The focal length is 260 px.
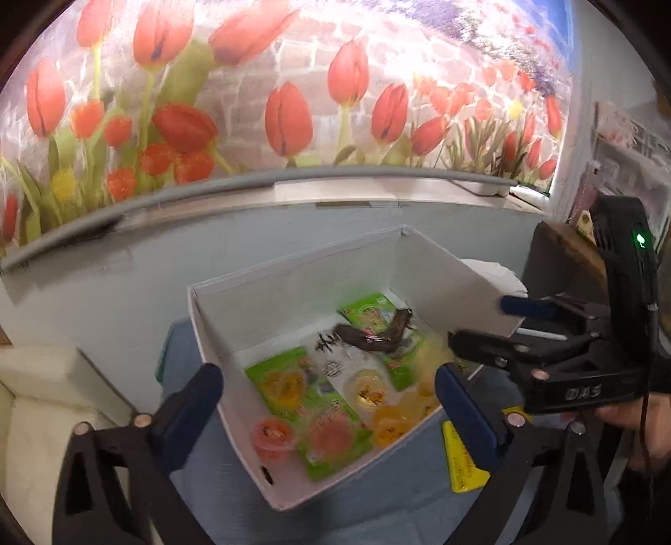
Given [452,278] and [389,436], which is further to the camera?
[452,278]

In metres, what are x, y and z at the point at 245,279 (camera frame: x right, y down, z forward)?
(-0.087, -0.010, 0.250)

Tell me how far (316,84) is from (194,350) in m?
0.378

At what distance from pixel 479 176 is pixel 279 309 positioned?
455 millimetres

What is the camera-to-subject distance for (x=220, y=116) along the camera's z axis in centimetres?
23.4

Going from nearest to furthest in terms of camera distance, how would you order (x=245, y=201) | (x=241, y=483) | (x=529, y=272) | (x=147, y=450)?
(x=147, y=450), (x=241, y=483), (x=245, y=201), (x=529, y=272)

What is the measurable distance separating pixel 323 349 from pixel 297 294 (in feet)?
0.238

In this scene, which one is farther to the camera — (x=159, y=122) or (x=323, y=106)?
(x=323, y=106)

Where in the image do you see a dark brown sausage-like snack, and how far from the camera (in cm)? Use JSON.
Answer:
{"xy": [368, 338], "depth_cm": 29.7}

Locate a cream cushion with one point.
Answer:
(38, 398)

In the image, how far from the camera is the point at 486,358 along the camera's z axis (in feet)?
0.399

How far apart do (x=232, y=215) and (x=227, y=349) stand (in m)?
0.191

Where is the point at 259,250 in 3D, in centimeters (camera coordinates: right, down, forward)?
(-11.2, -6.2, 39.4)

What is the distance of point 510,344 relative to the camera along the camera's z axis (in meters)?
0.113

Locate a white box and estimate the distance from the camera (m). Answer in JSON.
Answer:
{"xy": [218, 331], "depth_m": 0.268}

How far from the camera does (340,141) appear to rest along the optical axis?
307 mm

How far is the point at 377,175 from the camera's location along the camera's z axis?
358 mm

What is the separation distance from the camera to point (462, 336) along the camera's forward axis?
140 mm

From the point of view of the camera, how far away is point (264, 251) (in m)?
0.396

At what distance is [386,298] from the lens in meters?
0.386

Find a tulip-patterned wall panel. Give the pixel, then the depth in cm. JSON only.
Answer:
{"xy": [294, 105], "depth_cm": 25.5}
